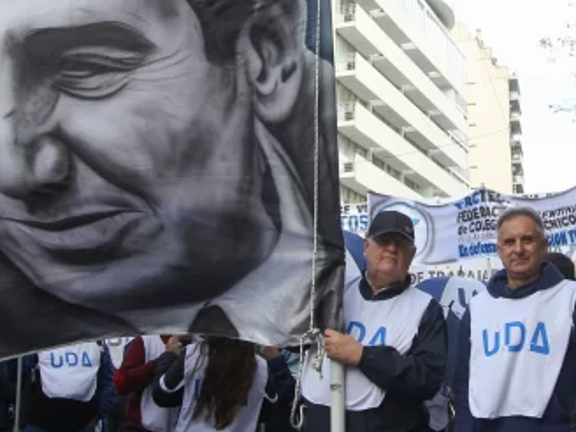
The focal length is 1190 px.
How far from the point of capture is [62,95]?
4227 mm

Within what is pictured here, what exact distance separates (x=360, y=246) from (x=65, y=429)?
3.25 meters

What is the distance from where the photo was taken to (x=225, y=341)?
581 centimetres

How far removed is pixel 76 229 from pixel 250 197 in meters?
0.63

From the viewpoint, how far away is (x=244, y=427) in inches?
229

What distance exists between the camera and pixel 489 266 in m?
15.1

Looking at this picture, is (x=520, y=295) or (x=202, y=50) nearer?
(x=202, y=50)

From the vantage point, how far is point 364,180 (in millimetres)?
66258

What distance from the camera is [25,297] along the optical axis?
4.23 meters

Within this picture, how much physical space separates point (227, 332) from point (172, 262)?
0.31 meters

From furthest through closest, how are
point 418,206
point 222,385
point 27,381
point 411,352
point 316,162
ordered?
point 418,206 → point 27,381 → point 222,385 → point 411,352 → point 316,162

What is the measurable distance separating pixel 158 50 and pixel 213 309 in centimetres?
94

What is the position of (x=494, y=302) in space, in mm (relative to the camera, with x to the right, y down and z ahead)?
(892, 374, 5202)

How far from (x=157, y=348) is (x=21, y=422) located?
1.78 metres

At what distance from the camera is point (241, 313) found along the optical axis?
13.5 feet

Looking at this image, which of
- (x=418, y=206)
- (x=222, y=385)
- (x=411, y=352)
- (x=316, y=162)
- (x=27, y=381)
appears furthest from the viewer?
(x=418, y=206)

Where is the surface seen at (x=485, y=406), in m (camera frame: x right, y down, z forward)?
(0.81, 0.78, 4.96)

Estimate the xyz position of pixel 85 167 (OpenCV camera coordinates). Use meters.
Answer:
(-0.71, -0.17, 4.20)

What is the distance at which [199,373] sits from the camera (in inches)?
236

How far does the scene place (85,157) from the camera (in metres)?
4.20

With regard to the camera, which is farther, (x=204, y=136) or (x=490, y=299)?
(x=490, y=299)

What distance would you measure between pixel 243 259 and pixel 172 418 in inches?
107

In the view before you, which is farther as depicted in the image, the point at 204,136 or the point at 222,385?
the point at 222,385
